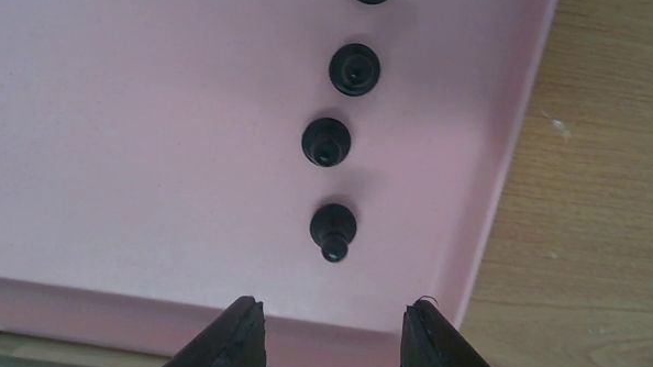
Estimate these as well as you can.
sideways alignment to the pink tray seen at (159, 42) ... Left by 5.6 cm.
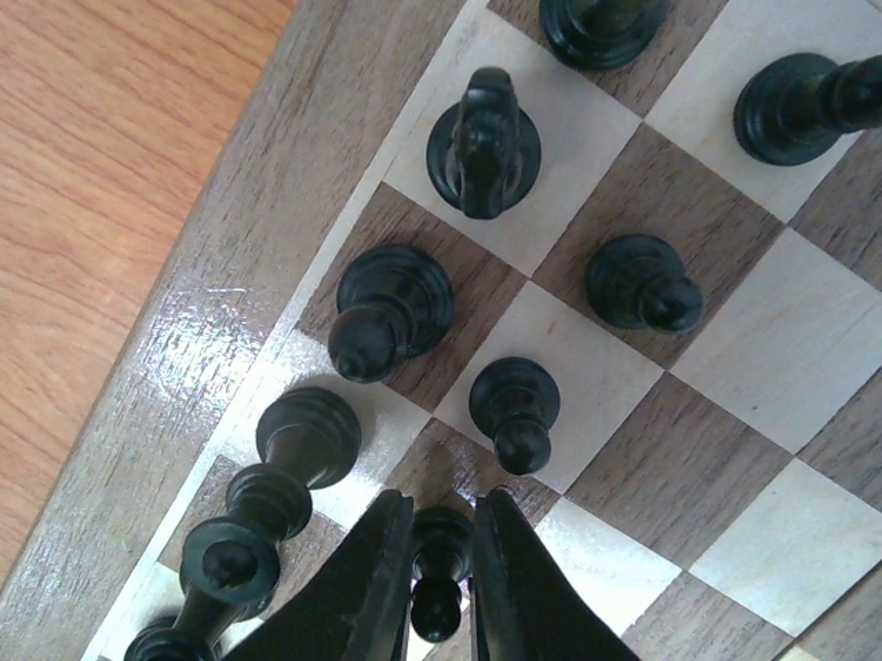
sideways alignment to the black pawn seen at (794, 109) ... Right by 4.7 cm.
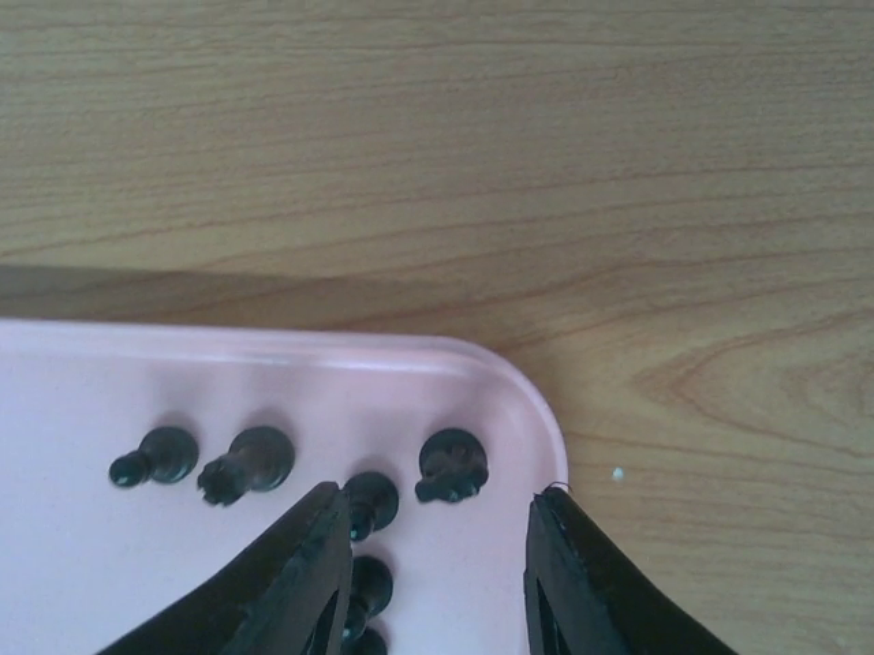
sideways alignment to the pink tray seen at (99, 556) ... Left by 9.7 cm.
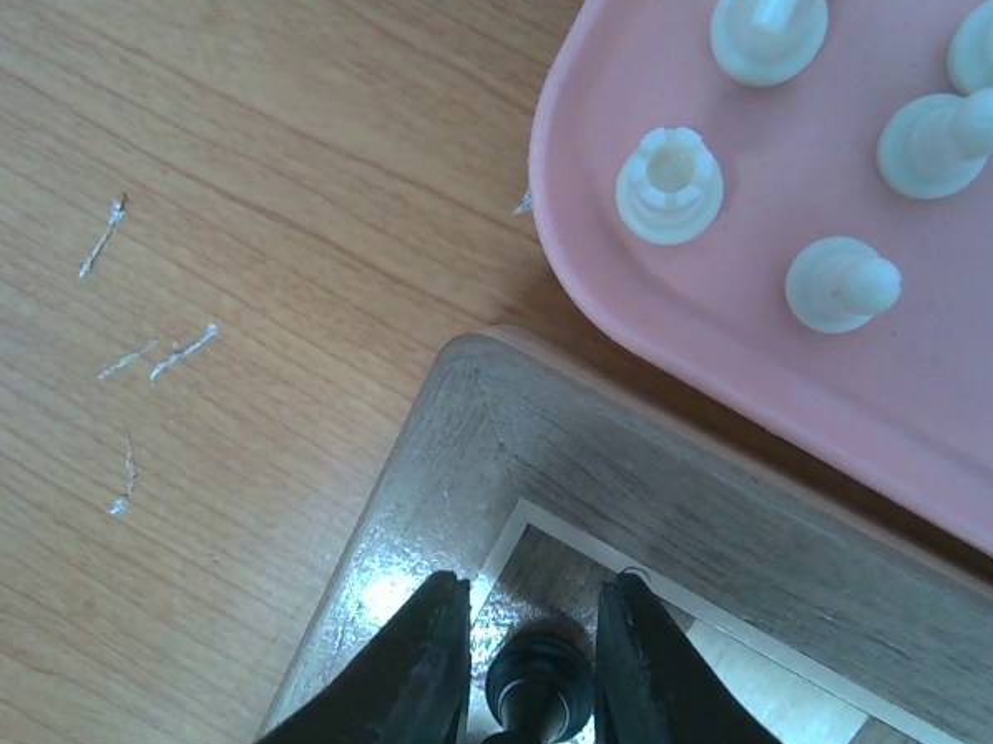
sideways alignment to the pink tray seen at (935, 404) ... Right by 6.7 cm.
